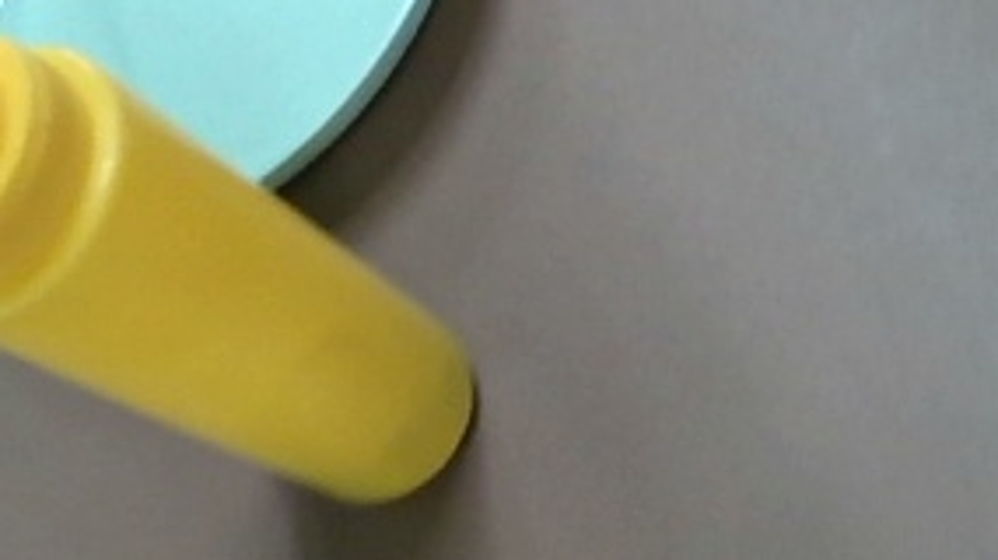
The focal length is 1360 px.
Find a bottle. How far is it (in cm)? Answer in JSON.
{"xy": [33, 204], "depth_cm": 19.3}
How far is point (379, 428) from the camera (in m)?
0.28
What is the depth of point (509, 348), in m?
0.31
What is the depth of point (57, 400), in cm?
37.5
